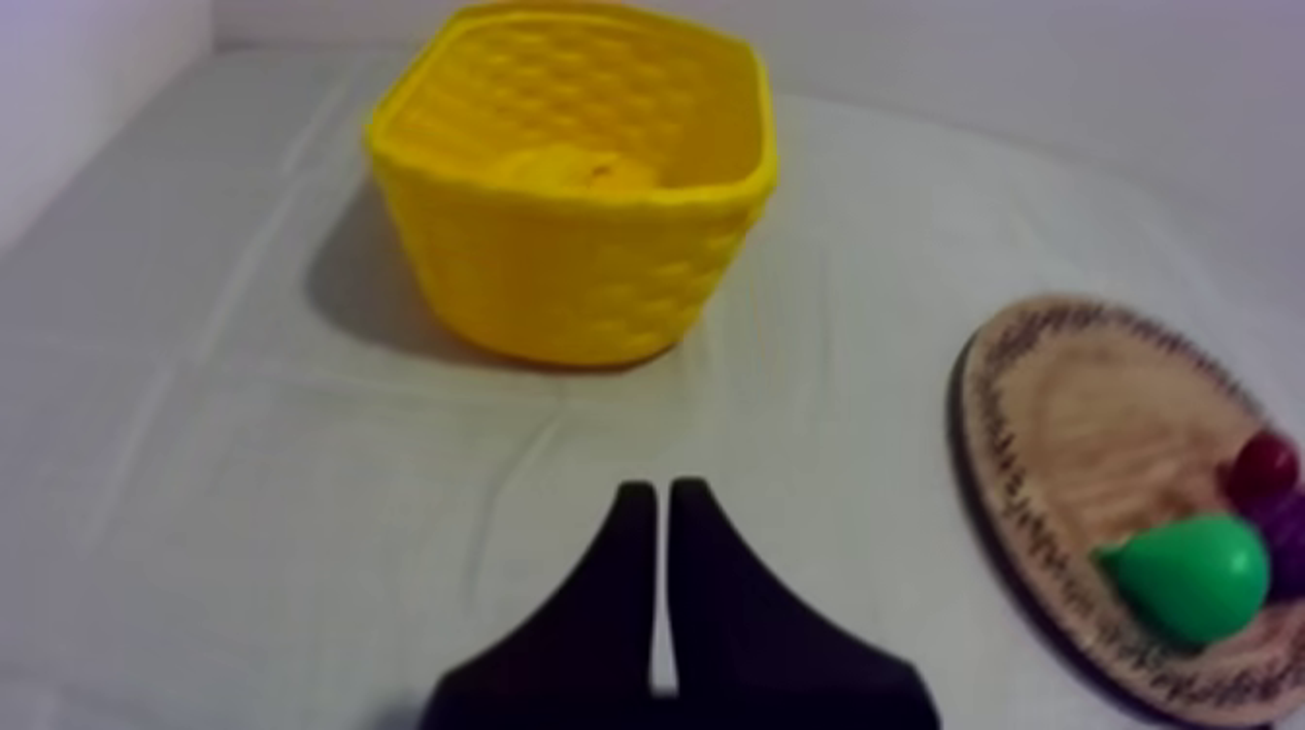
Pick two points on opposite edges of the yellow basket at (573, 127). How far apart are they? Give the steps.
Actual size ≈ 17.7 cm
Opposite edges: (381, 183), (773, 183)
Apparent size = 773 − 381 = 392 px
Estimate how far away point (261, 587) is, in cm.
27.6
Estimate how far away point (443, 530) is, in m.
0.31
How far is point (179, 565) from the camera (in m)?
0.27
